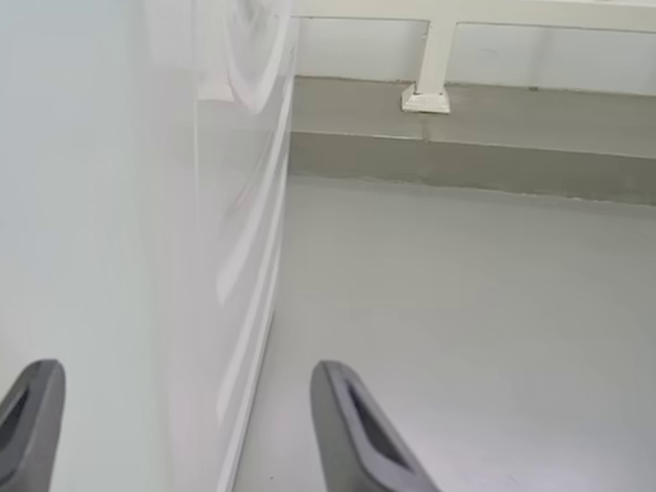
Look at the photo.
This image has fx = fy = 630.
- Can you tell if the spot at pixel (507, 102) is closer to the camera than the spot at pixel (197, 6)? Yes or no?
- No.
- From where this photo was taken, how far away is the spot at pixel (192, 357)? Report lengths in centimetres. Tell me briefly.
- From the viewpoint of this photo, the spot at pixel (192, 357) is 24.8 cm away.
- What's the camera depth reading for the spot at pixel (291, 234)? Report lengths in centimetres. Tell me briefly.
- The camera is separated from the spot at pixel (291, 234) by 82.9 cm.
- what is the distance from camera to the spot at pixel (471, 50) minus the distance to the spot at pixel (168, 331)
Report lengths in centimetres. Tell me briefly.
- Depth-wise, the spot at pixel (471, 50) exceeds the spot at pixel (168, 331) by 83.6 cm.
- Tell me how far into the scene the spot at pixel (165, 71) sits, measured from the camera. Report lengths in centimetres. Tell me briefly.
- Seen from the camera, the spot at pixel (165, 71) lies at a depth of 16.2 cm.
